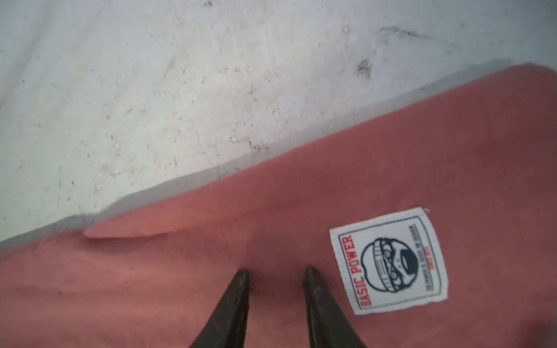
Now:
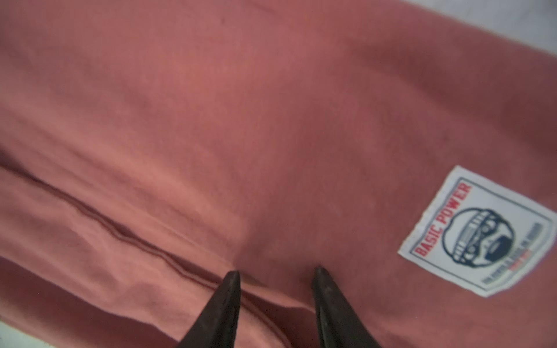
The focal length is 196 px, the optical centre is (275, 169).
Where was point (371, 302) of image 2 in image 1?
out of view
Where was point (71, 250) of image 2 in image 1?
out of view
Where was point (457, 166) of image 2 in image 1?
moved
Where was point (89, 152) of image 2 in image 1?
out of view
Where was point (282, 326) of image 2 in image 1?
out of view
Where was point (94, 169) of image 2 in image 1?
out of view
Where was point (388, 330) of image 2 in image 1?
out of view
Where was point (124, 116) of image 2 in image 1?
out of view
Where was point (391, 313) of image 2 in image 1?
out of view
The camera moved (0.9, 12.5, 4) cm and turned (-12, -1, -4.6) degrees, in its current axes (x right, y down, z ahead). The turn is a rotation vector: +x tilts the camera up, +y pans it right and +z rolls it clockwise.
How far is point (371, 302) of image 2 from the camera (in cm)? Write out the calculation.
Same point in image 1: out of view, so can't triangulate
Estimated depth ≈ 8.8 cm
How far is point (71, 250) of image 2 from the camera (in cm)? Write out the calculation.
Same point in image 1: out of view, so can't triangulate
Estimated depth ≈ 11.1 cm
